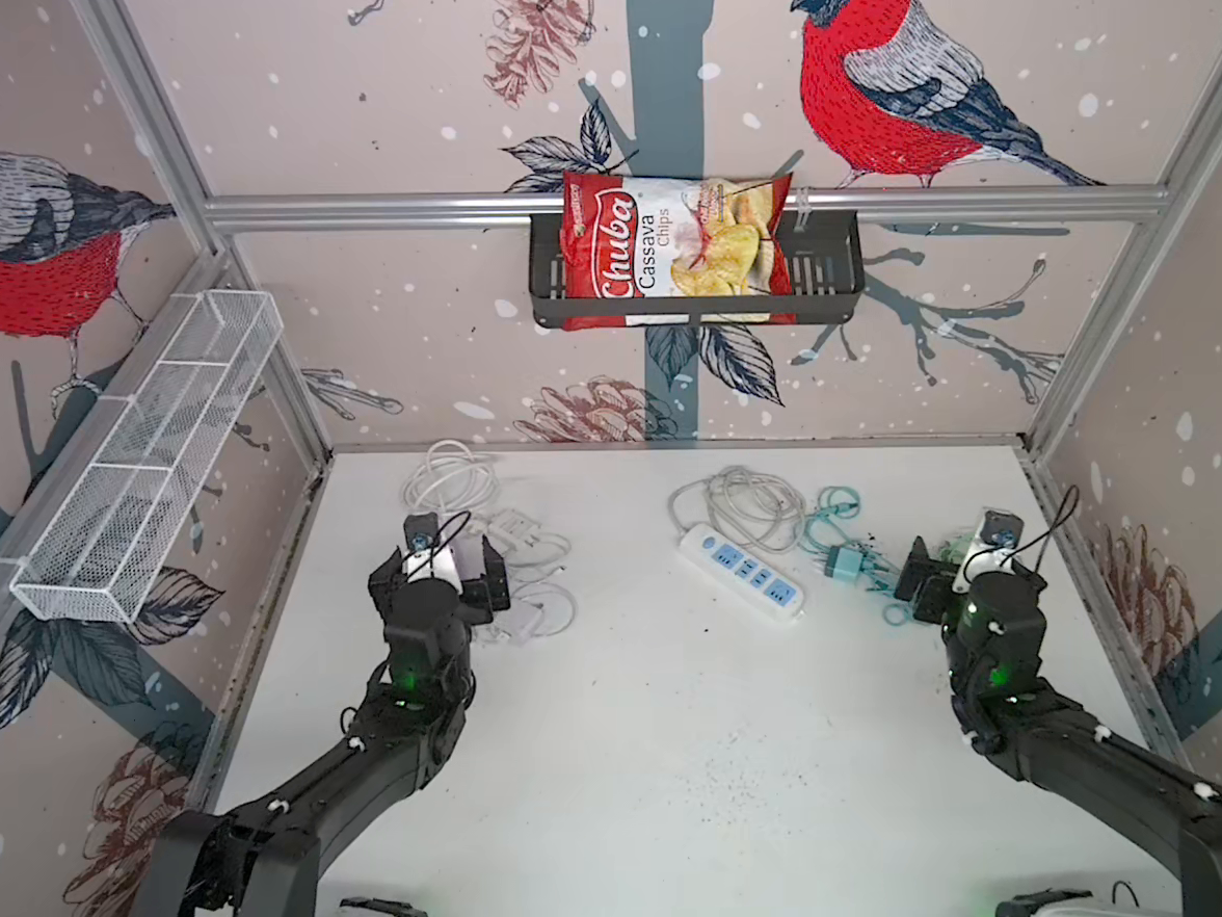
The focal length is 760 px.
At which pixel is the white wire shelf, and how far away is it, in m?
(106, 540), 0.723 m
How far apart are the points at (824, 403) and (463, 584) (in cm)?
72.5
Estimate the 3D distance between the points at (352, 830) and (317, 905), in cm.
7.9
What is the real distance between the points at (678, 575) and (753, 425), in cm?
33.2
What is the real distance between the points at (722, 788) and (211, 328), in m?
0.845
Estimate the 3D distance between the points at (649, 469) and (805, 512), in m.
0.257
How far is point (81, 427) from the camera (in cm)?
75.5
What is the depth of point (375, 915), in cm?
63.0
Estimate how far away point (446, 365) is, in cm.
118.4
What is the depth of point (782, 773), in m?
0.890
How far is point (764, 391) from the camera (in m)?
1.236
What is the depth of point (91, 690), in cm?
77.8
